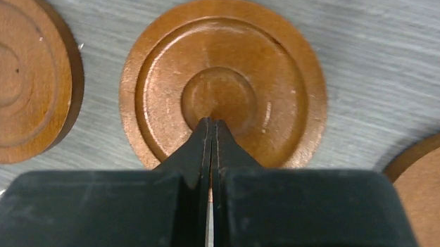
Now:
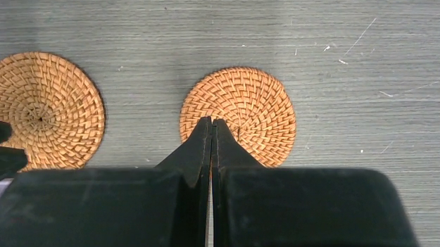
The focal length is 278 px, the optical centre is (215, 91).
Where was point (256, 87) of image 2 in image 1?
out of view
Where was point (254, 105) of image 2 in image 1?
out of view
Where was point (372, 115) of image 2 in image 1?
out of view
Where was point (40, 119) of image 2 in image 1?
out of view
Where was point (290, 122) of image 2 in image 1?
out of view
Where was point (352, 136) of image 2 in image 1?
out of view
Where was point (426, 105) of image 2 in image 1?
out of view
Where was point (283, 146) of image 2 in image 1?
out of view
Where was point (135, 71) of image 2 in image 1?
out of view
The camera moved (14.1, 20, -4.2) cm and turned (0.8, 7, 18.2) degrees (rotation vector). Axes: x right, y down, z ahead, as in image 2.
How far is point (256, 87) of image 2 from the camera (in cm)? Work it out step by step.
Match in image 1: out of view, so can't triangulate
Depth by eye ~ 22.4 cm
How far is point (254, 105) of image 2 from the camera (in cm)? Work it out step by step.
Match in image 1: out of view, so can't triangulate
Depth by eye ~ 22.6 cm
